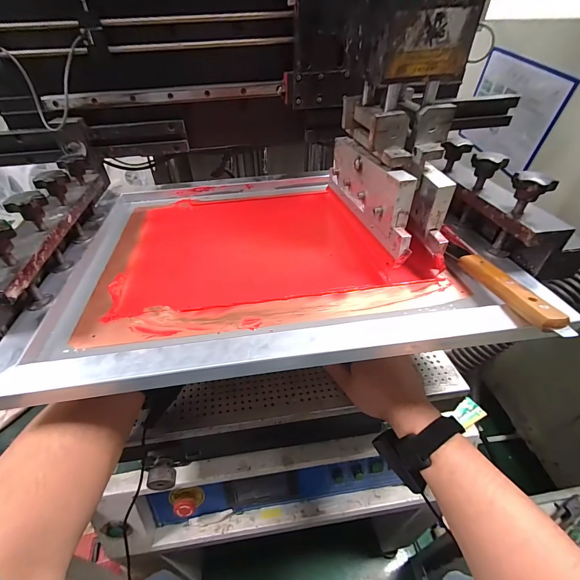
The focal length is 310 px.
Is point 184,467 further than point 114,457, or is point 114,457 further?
point 184,467

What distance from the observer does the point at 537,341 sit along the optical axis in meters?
1.072

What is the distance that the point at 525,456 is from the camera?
119.4cm

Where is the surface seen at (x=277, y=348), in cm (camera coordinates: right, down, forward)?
(-1.1, 5.0, 25.7)

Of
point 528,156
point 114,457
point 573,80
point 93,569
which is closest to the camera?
point 114,457

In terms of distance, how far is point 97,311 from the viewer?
0.315 m

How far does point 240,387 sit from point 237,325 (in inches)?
6.48

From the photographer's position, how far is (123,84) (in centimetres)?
49.7

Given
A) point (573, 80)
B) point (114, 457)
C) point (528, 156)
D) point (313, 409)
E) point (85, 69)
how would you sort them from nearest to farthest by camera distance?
point (114, 457) < point (313, 409) < point (85, 69) < point (573, 80) < point (528, 156)

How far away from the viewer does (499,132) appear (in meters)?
0.885

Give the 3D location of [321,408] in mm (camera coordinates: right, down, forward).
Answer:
(41, 158, 405)

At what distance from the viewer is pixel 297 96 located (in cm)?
52.6

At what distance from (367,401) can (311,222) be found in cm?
26.6

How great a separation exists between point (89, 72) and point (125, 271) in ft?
1.124

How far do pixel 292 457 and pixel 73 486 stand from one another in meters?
0.373

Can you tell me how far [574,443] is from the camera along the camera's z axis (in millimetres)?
986

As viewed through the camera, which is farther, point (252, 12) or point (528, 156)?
point (528, 156)

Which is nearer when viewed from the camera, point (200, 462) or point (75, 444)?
point (75, 444)

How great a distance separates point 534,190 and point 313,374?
323mm

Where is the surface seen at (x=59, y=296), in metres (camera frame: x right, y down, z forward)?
(-0.246, 0.008, 0.315)

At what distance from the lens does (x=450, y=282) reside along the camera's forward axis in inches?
13.81

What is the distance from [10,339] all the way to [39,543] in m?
0.168

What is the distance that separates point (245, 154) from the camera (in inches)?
26.68
